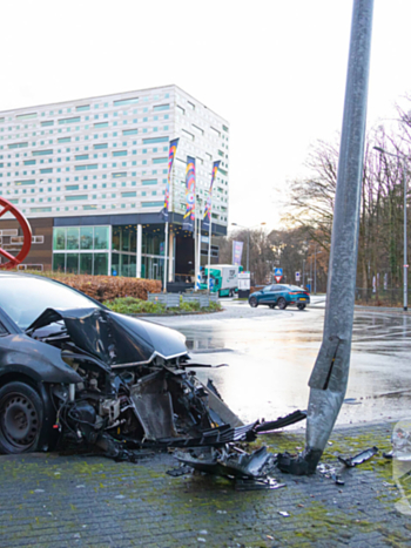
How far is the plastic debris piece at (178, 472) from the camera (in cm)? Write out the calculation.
Opposite edges: (166, 474), (190, 467)
Physical span ~ 18.1 cm
Apparent span = sqrt((190 - 166)**2 + (474 - 467)**2) = 25 px
Focal length ~ 530 px
Distance = focal length * physical span / apparent span = 530 * 18.1 / 25 = 383.7 cm
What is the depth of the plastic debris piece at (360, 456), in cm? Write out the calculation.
Opposite edges: (339, 461), (378, 450)
Physical span ~ 31.9 cm
Apparent span = sqrt((378 - 339)**2 + (461 - 450)**2) = 41 px
Distance = focal length * physical span / apparent span = 530 * 31.9 / 41 = 412.4 cm
